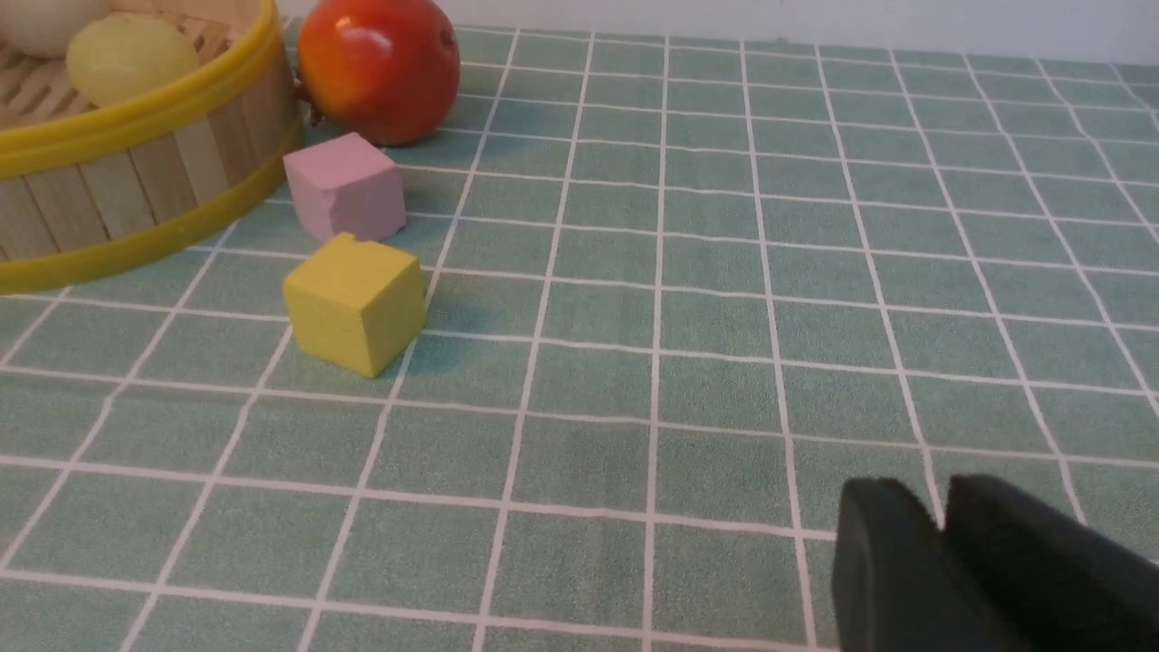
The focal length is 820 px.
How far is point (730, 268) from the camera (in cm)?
36.8
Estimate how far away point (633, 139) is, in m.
0.45
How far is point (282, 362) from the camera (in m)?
0.31
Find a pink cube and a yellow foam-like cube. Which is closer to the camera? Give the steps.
Pink cube: pixel (344, 177), depth ≈ 34.3 cm
Yellow foam-like cube: pixel (351, 291), depth ≈ 29.1 cm
Compare the depths: 29.1 < 34.3
Closer to the camera: yellow foam-like cube
